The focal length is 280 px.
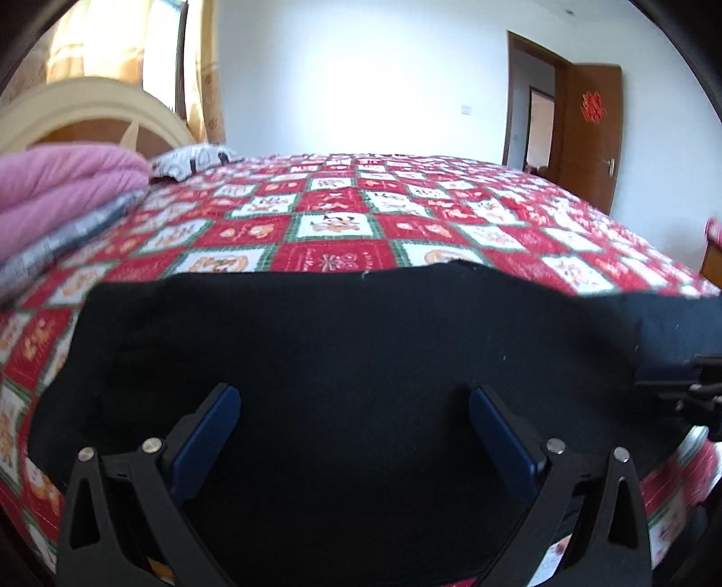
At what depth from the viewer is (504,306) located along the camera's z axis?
0.142 meters

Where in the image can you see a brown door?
(587, 135)

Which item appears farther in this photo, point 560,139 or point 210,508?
point 560,139

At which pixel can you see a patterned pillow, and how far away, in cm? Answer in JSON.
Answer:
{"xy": [193, 157], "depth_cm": 78.9}

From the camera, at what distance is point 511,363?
119 millimetres

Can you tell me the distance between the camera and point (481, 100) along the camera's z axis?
1.722 meters

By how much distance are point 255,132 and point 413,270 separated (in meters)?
2.343

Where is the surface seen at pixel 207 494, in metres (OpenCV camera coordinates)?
(-0.053, 0.068, 0.074)

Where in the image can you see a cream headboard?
(90, 100)

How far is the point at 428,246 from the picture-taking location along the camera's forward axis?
0.241 metres

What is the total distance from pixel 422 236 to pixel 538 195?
60.6 centimetres

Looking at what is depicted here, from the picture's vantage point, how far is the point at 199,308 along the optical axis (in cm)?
12.2

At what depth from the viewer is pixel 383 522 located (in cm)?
7.4

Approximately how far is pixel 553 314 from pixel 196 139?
183.7cm

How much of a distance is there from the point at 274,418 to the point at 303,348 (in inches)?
1.28

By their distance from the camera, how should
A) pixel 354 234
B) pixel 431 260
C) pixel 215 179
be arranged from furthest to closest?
pixel 215 179 → pixel 354 234 → pixel 431 260

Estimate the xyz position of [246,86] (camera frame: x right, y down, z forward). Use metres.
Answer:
(-0.862, -1.789, 1.573)

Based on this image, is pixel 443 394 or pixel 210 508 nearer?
pixel 210 508

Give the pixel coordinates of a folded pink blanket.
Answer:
[58, 189]

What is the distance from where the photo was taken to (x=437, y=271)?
0.155m

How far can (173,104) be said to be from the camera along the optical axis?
3.469ft
